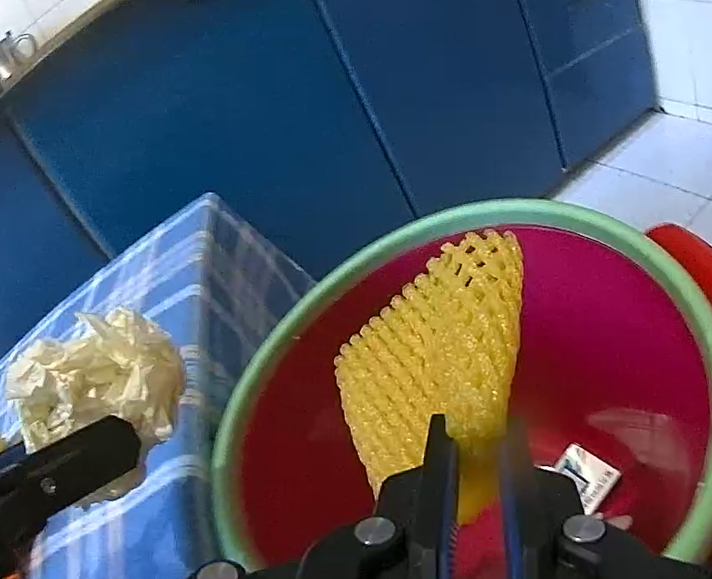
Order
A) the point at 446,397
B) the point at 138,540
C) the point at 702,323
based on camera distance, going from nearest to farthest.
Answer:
the point at 446,397 < the point at 702,323 < the point at 138,540

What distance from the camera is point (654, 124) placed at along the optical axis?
112.2cm

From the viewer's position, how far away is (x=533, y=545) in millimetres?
69

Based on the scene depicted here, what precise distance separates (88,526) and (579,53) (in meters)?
1.15

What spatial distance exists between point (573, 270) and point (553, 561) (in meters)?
0.23

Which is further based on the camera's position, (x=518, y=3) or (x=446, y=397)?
(x=518, y=3)

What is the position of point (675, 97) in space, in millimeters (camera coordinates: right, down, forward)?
(802, -517, 1075)

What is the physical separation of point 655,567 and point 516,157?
1031mm

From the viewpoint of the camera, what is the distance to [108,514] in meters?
0.23

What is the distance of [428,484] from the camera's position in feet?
0.30

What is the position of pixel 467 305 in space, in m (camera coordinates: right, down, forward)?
(0.032, 0.005, 0.148)

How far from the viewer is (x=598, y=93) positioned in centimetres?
102.5

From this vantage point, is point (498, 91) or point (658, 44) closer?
point (498, 91)

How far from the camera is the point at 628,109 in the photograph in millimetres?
1087

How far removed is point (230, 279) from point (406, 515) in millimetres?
352

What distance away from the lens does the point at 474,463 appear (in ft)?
0.39

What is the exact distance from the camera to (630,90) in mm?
1070

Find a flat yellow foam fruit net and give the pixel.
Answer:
(440, 348)
